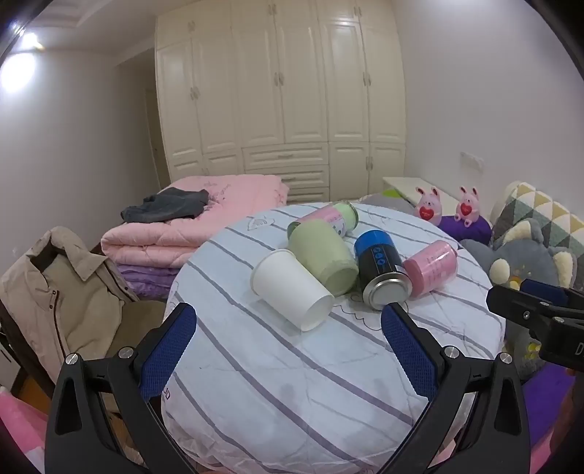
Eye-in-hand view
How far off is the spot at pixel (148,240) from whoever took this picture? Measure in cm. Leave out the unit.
90.7
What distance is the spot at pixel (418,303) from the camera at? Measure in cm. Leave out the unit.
26.1
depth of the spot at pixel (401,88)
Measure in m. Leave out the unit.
1.576
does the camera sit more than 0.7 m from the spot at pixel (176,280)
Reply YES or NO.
NO
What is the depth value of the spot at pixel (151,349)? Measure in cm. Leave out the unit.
6.6
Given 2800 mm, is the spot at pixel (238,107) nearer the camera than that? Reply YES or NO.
YES
